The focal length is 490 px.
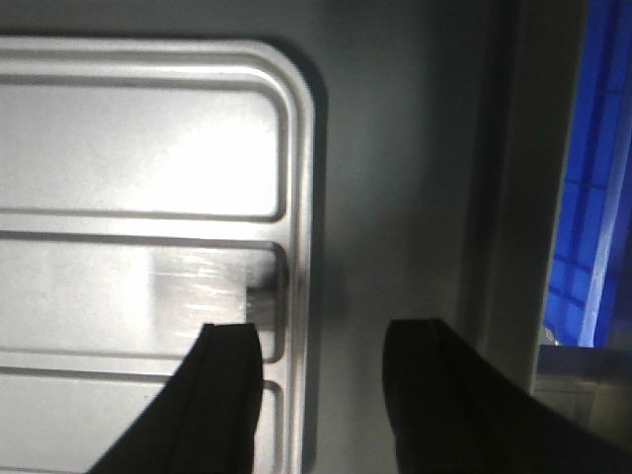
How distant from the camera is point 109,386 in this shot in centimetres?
16.0

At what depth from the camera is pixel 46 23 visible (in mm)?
134

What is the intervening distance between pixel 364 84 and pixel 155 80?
58 millimetres

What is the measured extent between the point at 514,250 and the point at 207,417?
10.2 cm

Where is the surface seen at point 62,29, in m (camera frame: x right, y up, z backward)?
(-0.069, 0.052, -0.134)

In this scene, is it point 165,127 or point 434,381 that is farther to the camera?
point 165,127

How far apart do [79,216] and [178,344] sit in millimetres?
49

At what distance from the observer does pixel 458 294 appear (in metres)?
0.153

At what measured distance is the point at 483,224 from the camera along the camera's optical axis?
147mm

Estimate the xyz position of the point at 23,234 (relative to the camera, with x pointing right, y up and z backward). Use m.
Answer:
(-0.088, -0.005, -0.149)

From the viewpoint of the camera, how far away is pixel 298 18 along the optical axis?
0.132 m

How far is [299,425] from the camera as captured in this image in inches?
6.40

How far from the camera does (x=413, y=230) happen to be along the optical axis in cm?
14.8

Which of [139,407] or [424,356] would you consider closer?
[424,356]

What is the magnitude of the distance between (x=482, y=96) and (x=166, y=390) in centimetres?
11.0

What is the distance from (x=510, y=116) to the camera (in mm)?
138

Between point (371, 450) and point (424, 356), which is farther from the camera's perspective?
point (371, 450)

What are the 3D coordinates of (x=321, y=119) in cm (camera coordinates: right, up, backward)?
(0.2, 2.8, -13.9)

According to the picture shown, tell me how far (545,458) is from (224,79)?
0.370 feet

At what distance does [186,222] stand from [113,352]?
0.166ft

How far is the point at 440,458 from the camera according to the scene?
69mm
